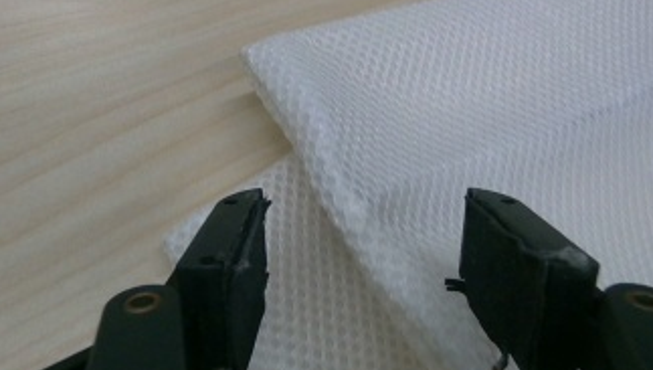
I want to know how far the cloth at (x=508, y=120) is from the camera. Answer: 17.4 centimetres.
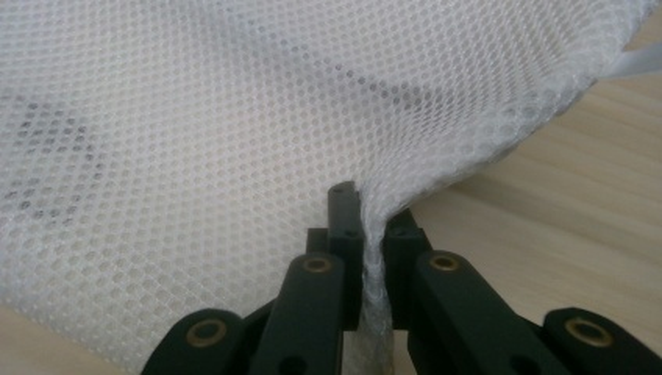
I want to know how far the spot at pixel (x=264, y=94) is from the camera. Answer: 13.6 centimetres.
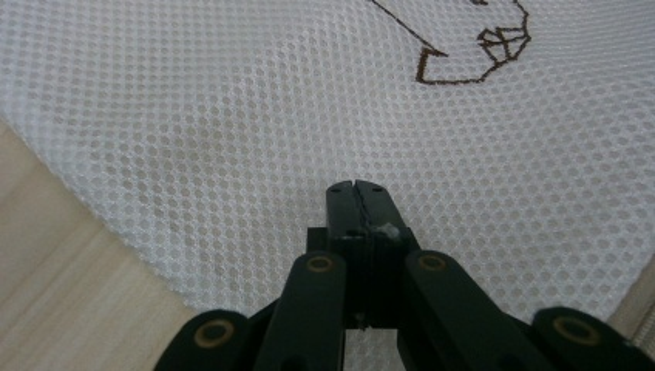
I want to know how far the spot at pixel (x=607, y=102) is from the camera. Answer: 14.0 centimetres.
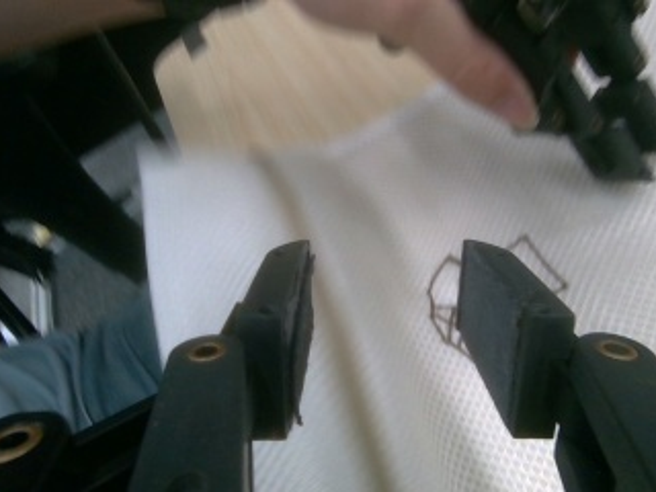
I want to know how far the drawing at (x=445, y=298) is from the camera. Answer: 22.7 centimetres.
